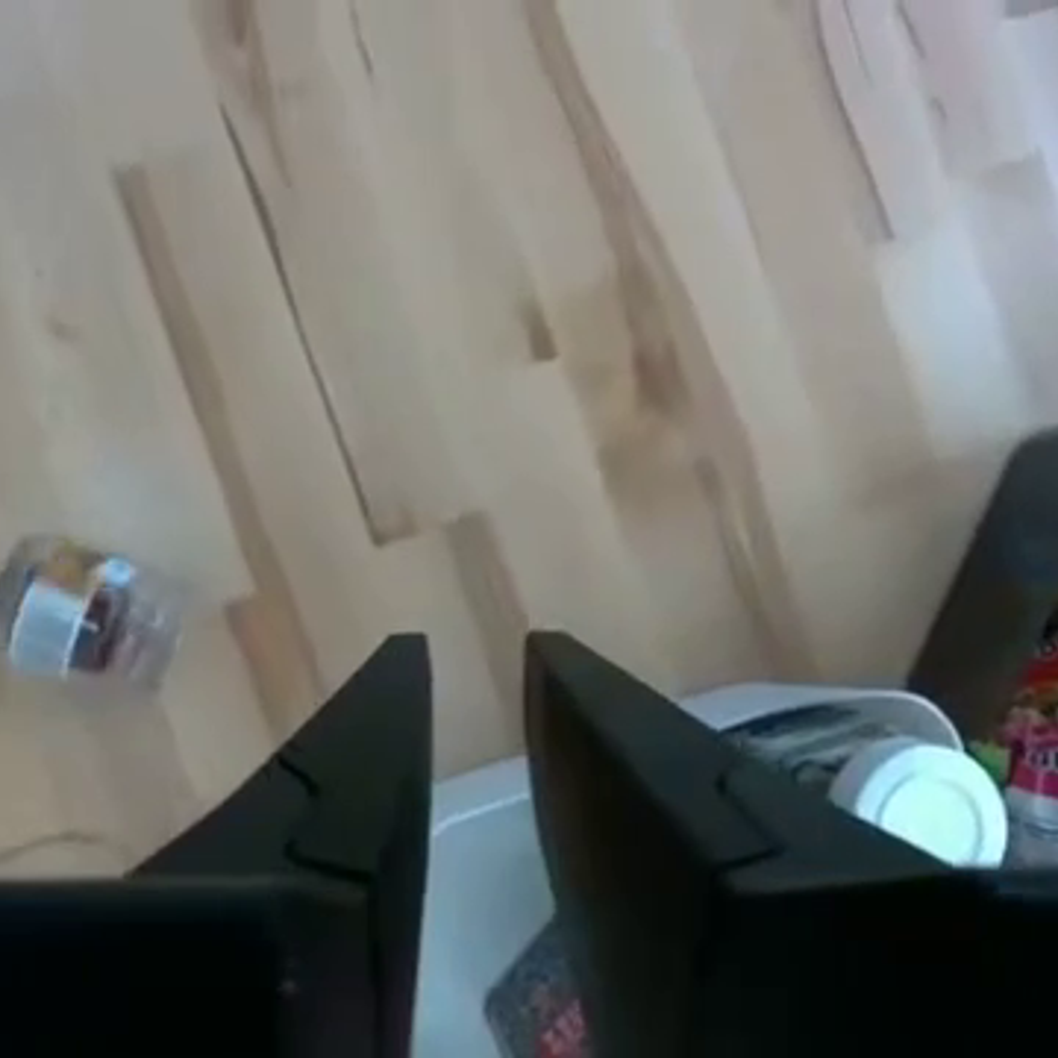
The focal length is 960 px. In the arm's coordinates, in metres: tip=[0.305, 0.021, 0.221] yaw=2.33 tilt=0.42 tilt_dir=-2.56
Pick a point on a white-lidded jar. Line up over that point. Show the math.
White-lidded jar: pixel (865, 745)
Spot straight below the gripper: (385, 614)
Offset right in the picture ≈ 0.125 m
Offset up in the picture ≈ -0.033 m
Picture right, in the arm's axes = (cos(yaw), sin(yaw)) = (cos(2.33), sin(2.33)) = (-0.688, 0.725)
Picture up, in the arm's axes = (-sin(yaw), cos(yaw)) = (-0.725, -0.688)
Move = offset right × picture right + offset up × picture up = 0.125 × (-0.688, 0.725) + (-0.033) × (-0.725, -0.688) = (-0.062, 0.113) m
New position = tip + move = (0.305, 0.021) + (-0.062, 0.113) = (0.243, 0.134) m
Length of the move = √((-0.062)² + 0.113²) = 0.129 m
Already lined up (within 0.02 m)? 0.129 ≥ 0.02, so no
